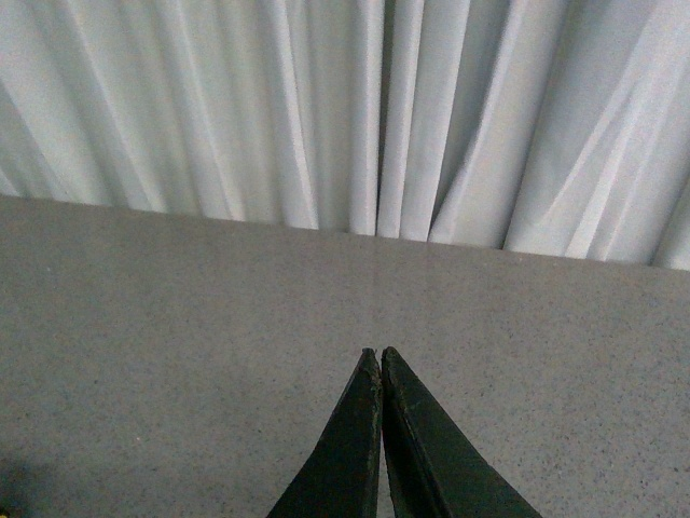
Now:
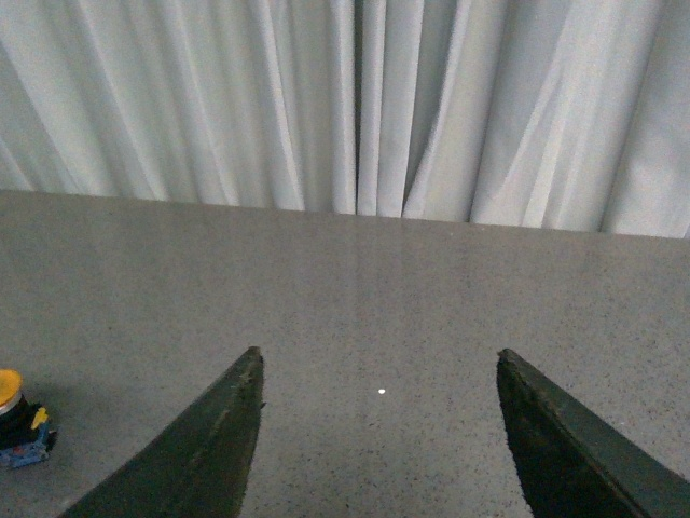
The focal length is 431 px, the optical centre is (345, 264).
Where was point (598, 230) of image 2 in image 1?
[650, 264]
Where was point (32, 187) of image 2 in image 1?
[18, 192]
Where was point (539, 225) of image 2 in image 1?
[584, 255]
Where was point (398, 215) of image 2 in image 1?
[424, 238]
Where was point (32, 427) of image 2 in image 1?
out of view
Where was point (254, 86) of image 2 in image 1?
[264, 91]
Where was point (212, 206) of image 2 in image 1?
[215, 221]
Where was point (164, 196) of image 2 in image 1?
[162, 208]
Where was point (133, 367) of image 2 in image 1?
[121, 437]
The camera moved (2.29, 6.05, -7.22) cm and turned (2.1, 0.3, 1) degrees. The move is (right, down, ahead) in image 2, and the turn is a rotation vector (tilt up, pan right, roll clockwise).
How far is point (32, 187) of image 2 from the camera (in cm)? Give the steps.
In image 1: (18, 192)
Lens distortion: small
Without the rotation = (18, 192) rotated by (-2.1, -0.3, -1) degrees = (15, 214)
Shift in y = 214 - 187 = 27 px
Pixels from centre = 214 - 264 = -50 px
Depth = (focal length · move down - pixels from centre · move ahead) / shift = (431 · 6.05 - (-50) · (-7.22)) / 27 = (2607.55 - 361) / 27 = 2246.55 / 27 = 83.2 cm
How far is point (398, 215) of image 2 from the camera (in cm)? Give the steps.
In image 1: (424, 238)
Lens distortion: small
Without the rotation = (424, 238) rotated by (-2.1, -0.3, -1) degrees = (421, 252)
Shift in y = 252 - 215 = 37 px
Pixels from centre = 252 - 264 = -12 px
Depth = (focal length · move down - pixels from centre · move ahead) / shift = (431 · 6.05 - (-12) · (-7.22)) / 37 = (2607.55 - 86.64) / 37 = 2520.91 / 37 = 68.1 cm
